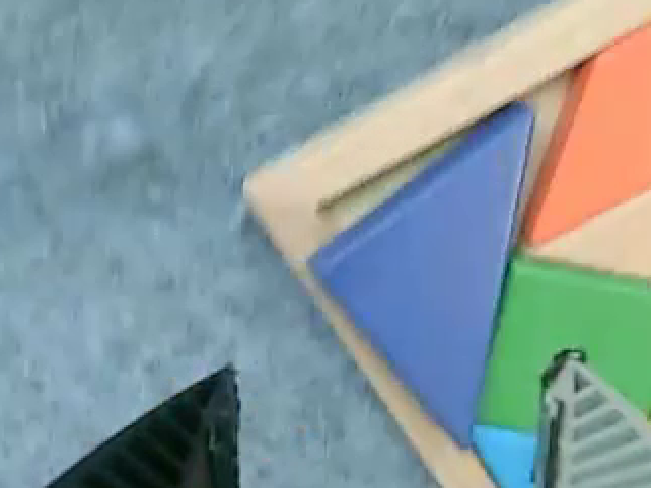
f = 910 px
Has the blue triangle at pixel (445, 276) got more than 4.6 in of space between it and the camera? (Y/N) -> Y
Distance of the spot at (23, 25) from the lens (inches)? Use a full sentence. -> Along the camera's viewing axis, the spot at (23, 25) is 6.1 in out.
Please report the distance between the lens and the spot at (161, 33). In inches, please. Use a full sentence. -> The camera is separated from the spot at (161, 33) by 6.2 in.
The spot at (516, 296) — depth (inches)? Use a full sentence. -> The distance from the camera to the spot at (516, 296) comes out to 6.5 in.
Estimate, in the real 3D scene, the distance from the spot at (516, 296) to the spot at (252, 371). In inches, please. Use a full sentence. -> Measured in 3D, the distance from the spot at (516, 296) to the spot at (252, 371) is 2.1 in.
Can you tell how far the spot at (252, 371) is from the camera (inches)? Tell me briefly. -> The spot at (252, 371) is at a depth of 7.2 in.
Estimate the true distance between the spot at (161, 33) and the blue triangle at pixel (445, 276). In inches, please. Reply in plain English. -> Straight-line distance, the spot at (161, 33) to the blue triangle at pixel (445, 276): 2.6 in.
